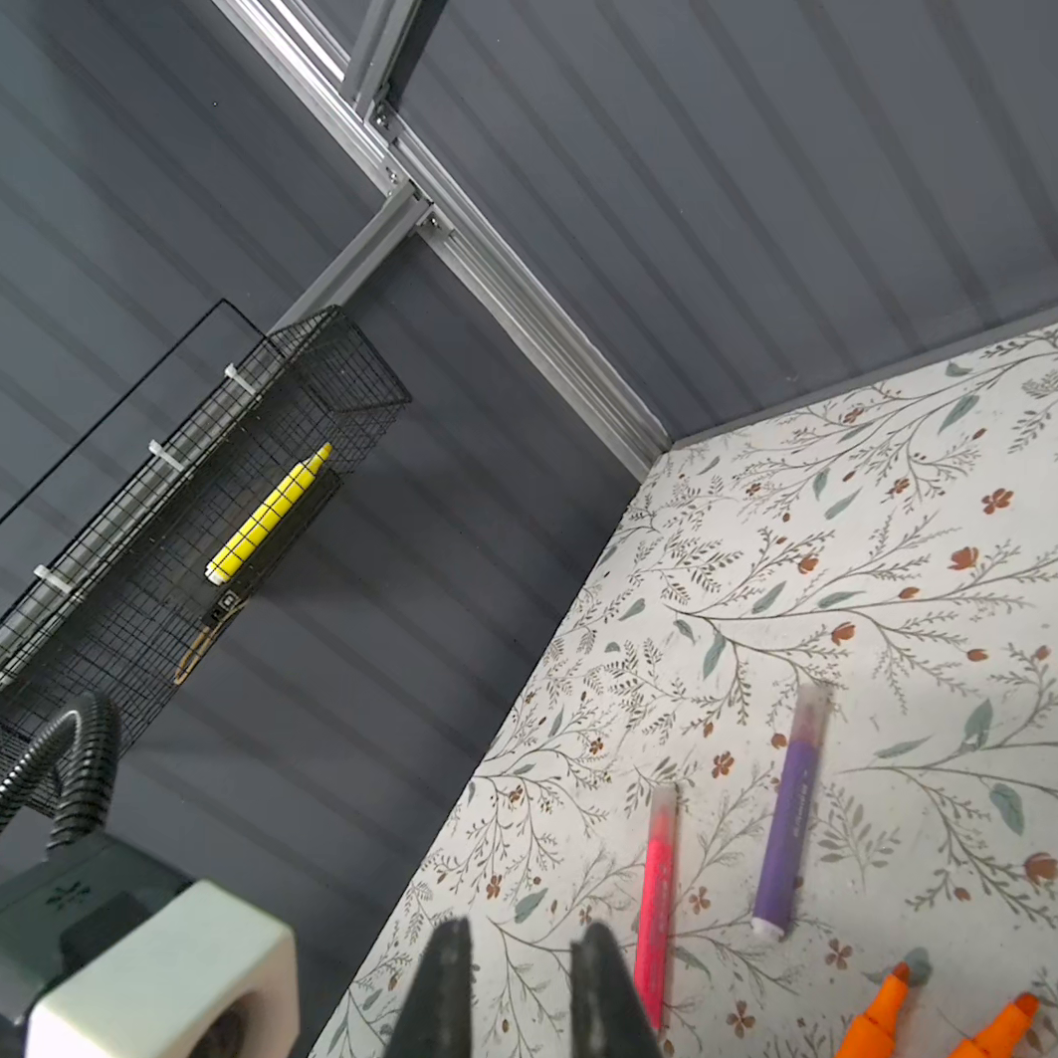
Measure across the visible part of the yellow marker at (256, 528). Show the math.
Physical size: about 12.4 cm
Edges: (210, 581), (330, 444)
Apparent size = sqrt((330 - 210)^2 + (581 - 444)^2) = 182 px
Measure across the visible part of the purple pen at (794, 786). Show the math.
Physical size: about 13.3 cm
Edges: (768, 937), (813, 682)
Apparent size = sqrt((813 - 768)^2 + (937 - 682)^2) = 259 px
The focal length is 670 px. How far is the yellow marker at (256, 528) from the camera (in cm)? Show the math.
Depth = focal length * physical size / apparent size = 670 * 12.4 / 182 = 45.6 cm
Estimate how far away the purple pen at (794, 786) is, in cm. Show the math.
Depth = focal length * physical size / apparent size = 670 * 13.3 / 259 = 34.4 cm
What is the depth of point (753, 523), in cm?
55.0
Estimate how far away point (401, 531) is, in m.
0.68
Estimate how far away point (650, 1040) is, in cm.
6.9
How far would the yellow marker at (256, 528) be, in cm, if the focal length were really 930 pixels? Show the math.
Depth = focal length * physical size / apparent size = 930 * 12.4 / 182 = 63.4 cm
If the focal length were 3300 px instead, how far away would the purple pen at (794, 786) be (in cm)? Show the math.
Depth = focal length * physical size / apparent size = 3300 * 13.3 / 259 = 169.5 cm
